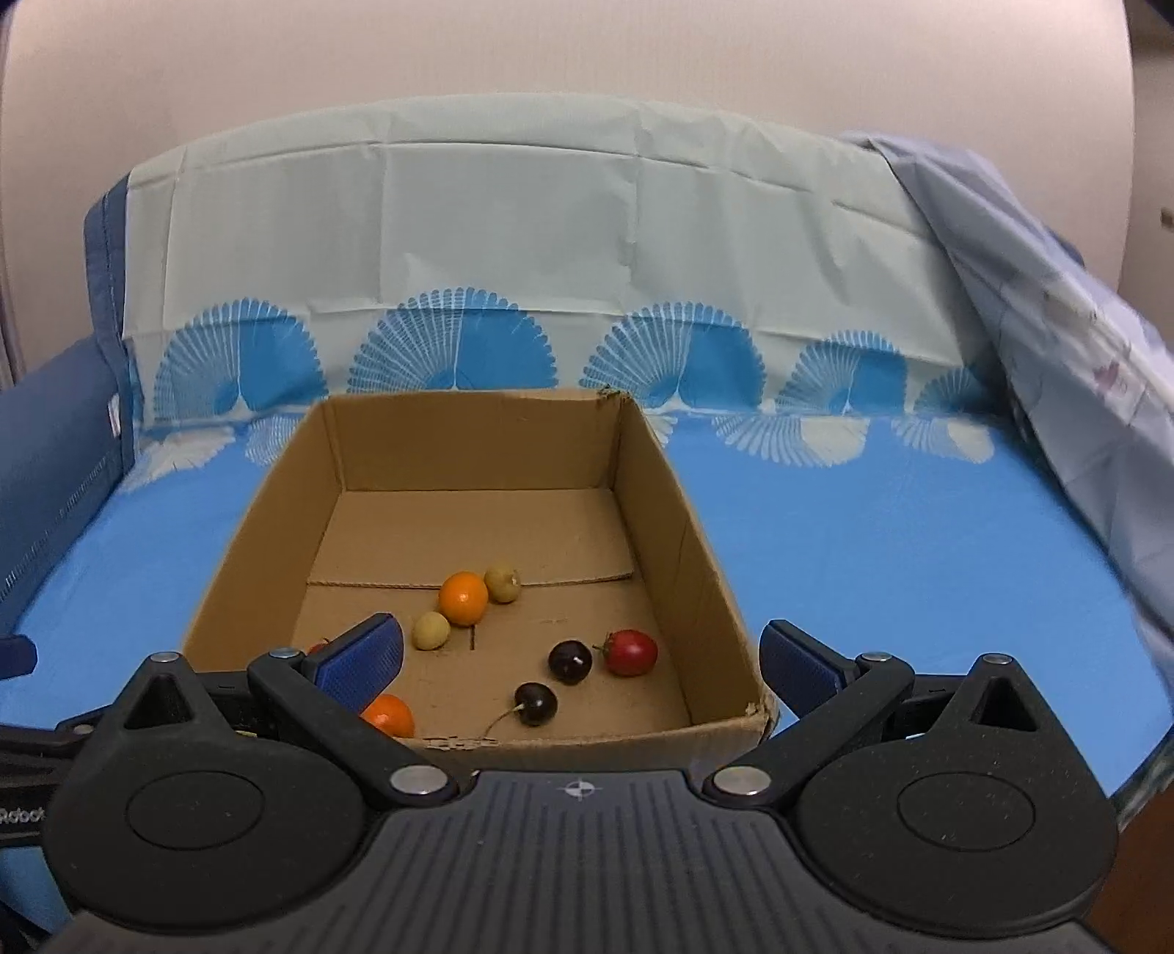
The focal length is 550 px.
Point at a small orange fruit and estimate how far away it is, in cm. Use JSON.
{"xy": [462, 597], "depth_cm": 37.6}
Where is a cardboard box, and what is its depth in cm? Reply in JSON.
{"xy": [389, 494], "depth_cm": 51.0}
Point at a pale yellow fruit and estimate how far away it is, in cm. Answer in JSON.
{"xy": [430, 634], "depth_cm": 35.7}
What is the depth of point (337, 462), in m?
0.484
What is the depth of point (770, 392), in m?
0.766
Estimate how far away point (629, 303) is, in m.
0.690
